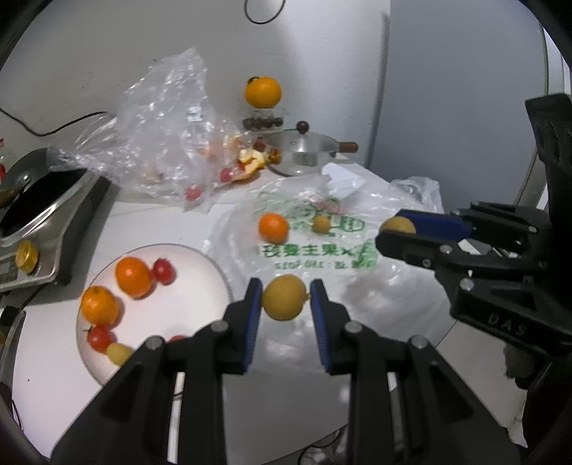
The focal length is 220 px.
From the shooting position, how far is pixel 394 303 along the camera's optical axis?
216 mm

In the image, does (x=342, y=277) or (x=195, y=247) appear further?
(x=195, y=247)

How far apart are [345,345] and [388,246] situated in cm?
7.8

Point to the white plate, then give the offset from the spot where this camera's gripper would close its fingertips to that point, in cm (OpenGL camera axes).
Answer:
(192,272), offset (-10.1, -1.1, -9.5)

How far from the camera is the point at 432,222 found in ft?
0.418

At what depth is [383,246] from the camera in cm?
13.1

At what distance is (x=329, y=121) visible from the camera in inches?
29.33

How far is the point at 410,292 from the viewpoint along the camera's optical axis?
0.739ft

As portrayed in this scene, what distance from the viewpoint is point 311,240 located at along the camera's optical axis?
0.299 metres

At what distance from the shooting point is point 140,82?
199mm

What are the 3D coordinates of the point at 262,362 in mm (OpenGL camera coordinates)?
(-19, -116, -168)

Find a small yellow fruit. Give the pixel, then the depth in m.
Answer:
(119, 352), 0.127 m

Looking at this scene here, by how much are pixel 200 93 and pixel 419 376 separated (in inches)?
17.52

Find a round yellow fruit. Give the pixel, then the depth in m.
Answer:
[285, 298], 0.113 m

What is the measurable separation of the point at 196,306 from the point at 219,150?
0.908 ft

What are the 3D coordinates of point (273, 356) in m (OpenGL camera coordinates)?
(-0.010, -0.112, -0.173)

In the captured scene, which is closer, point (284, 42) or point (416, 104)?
point (416, 104)

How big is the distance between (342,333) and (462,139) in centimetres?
57.4

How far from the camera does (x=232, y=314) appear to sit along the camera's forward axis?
0.288 ft

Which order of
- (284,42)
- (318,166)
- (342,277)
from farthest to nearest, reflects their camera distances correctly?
(284,42)
(318,166)
(342,277)
